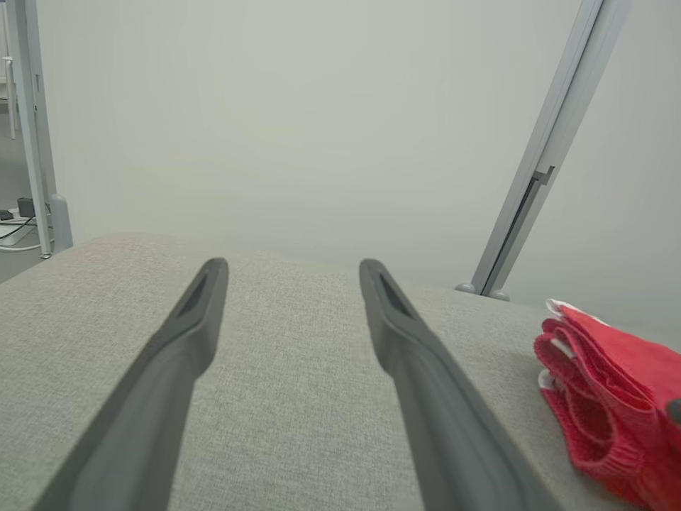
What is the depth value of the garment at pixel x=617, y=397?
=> 220 mm
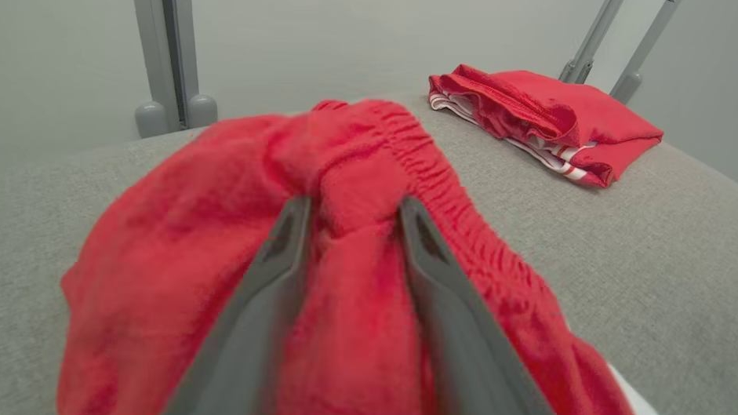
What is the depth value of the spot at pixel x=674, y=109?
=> 942 mm
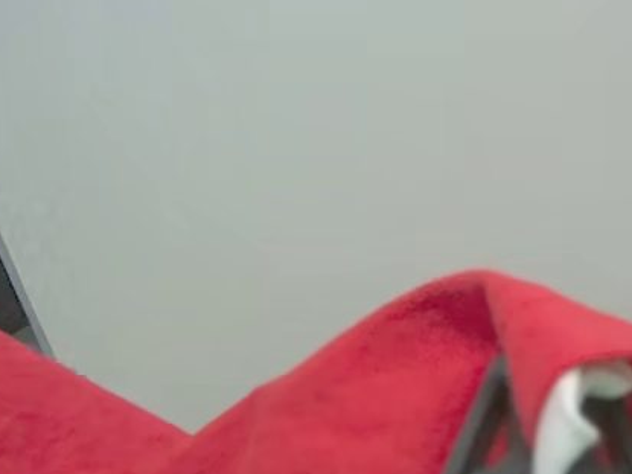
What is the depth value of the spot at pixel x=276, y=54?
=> 749 mm
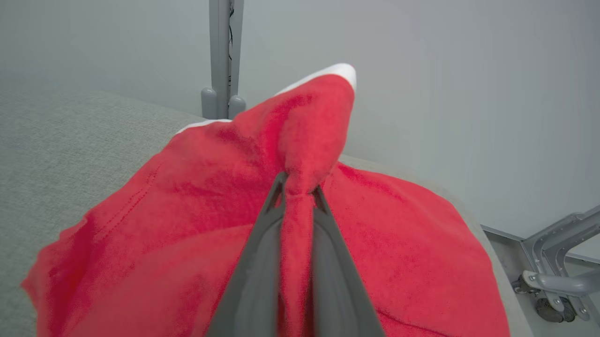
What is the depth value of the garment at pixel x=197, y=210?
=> 161 mm
